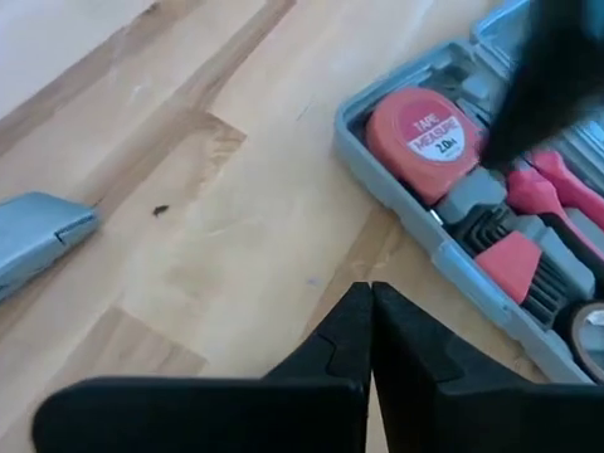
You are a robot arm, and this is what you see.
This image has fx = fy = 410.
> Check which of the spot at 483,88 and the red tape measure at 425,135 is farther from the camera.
The farther one is the spot at 483,88.
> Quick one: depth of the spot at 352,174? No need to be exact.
Somewhere near 21 centimeters.
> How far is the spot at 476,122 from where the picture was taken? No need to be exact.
Its depth is about 22 centimeters.
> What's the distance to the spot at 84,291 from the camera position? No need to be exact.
That's 16 centimeters.
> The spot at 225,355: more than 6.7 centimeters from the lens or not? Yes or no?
yes
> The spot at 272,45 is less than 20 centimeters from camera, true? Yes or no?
no
